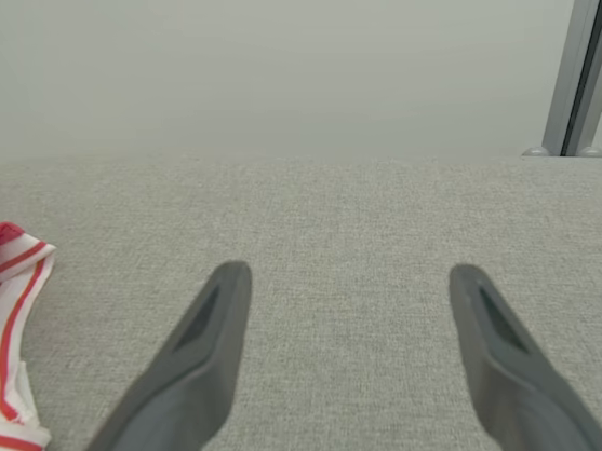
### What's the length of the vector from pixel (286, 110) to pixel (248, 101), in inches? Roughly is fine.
2

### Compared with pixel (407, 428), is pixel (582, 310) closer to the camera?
no

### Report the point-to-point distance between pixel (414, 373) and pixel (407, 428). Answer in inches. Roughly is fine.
1

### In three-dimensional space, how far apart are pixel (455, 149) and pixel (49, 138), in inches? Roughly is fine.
22

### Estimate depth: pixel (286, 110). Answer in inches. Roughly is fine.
28

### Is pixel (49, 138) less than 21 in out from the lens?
no

